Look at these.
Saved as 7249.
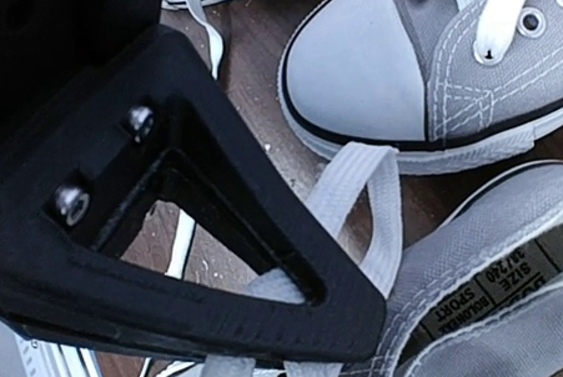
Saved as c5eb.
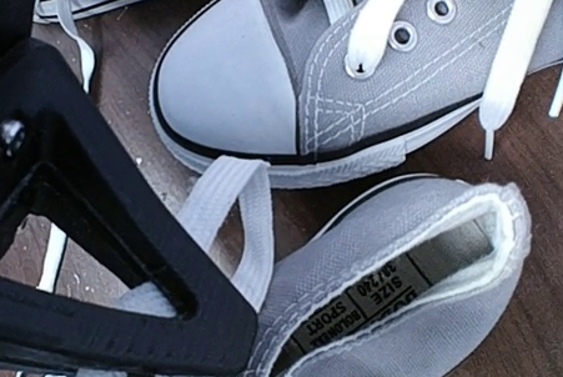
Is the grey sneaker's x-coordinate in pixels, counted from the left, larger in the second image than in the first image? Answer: No
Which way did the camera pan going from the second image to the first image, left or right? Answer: Left
